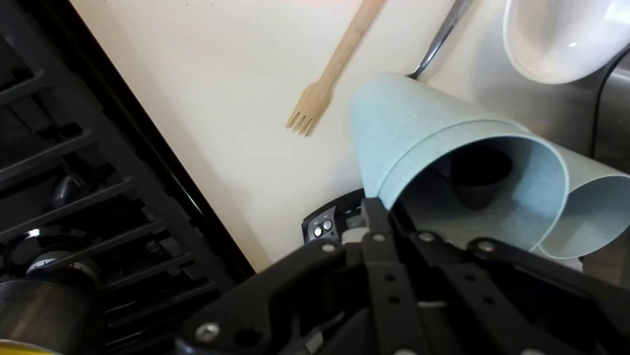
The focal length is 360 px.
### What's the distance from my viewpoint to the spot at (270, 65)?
32.0cm

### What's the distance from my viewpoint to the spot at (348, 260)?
12.3cm

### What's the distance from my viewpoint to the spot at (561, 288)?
10.0cm

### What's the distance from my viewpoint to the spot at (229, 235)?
41.5cm

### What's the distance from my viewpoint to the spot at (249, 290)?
9.9cm

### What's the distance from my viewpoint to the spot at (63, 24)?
27.9cm

